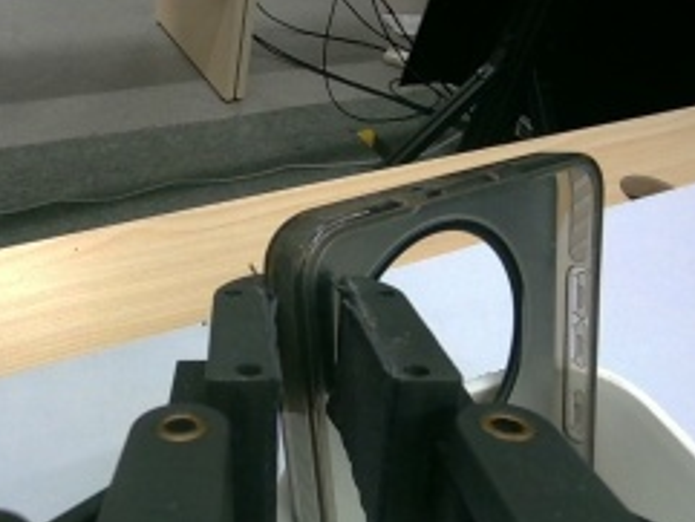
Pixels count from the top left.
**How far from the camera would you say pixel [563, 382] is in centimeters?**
14 cm

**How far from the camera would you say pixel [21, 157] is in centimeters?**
136 cm

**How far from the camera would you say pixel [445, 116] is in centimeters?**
149 cm

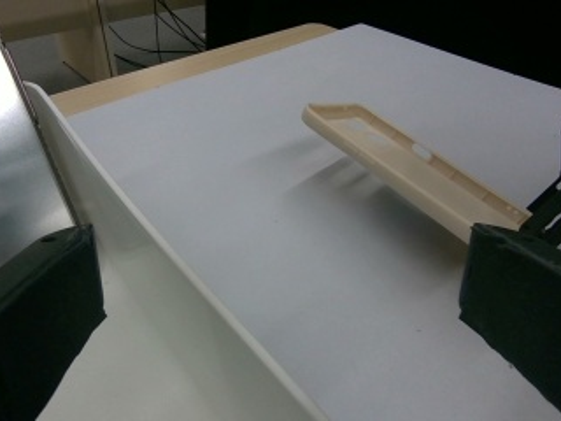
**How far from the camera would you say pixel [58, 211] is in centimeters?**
22 cm

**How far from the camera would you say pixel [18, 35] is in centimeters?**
131 cm

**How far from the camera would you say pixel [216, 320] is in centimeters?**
12 cm

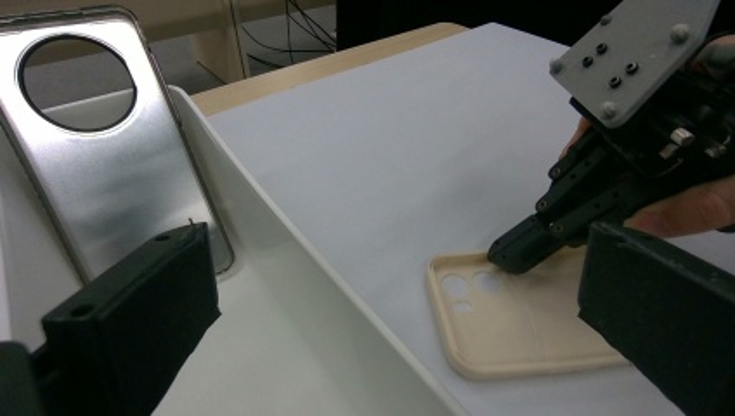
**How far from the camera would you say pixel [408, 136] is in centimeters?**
38 cm

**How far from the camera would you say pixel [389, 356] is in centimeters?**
12 cm

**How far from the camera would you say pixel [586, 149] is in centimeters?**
22 cm

